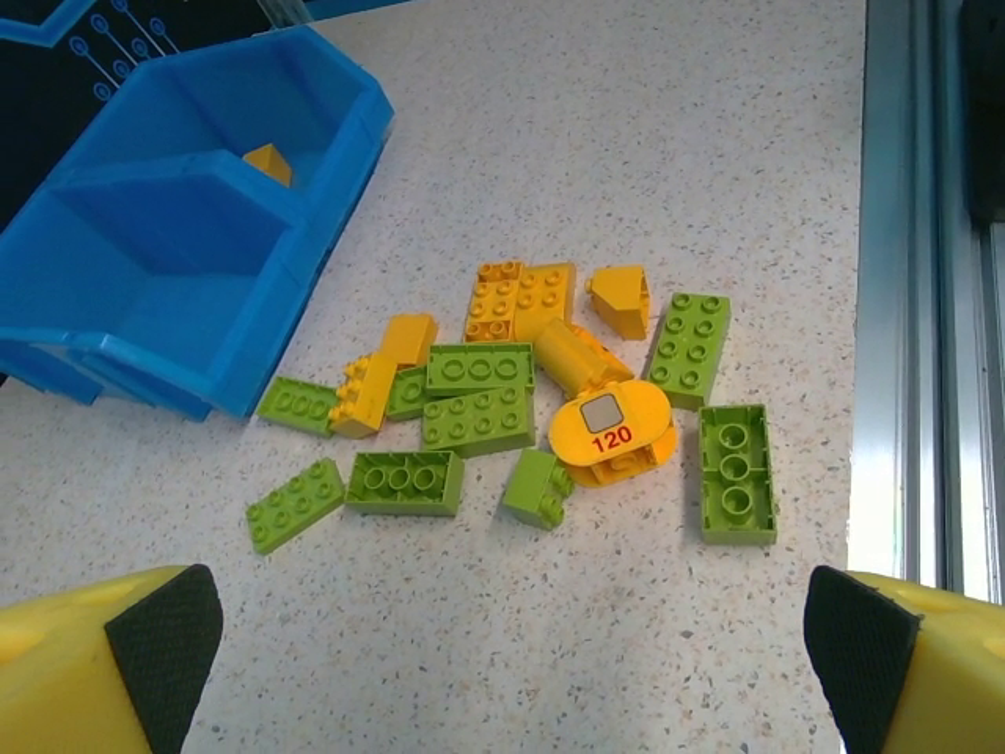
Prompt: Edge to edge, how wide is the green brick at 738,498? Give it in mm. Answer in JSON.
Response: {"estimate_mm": 31}

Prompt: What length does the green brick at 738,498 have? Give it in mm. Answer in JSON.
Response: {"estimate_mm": 67}

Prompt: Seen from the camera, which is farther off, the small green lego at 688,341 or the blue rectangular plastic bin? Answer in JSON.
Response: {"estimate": "blue rectangular plastic bin"}

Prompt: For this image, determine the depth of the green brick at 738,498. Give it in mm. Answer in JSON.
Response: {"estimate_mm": 287}

